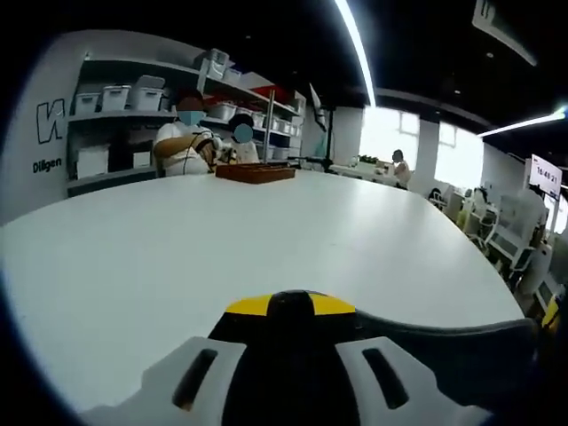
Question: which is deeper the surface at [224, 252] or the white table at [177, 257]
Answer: the surface at [224, 252]

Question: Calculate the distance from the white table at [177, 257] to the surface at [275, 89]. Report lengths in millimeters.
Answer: 4729 millimeters

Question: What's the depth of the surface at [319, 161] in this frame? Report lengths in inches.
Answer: 66.1 inches

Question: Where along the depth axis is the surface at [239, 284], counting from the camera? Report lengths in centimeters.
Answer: 18.4 centimeters

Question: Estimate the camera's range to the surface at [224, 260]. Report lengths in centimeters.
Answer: 22.2 centimeters

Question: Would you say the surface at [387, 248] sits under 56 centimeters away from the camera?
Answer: yep

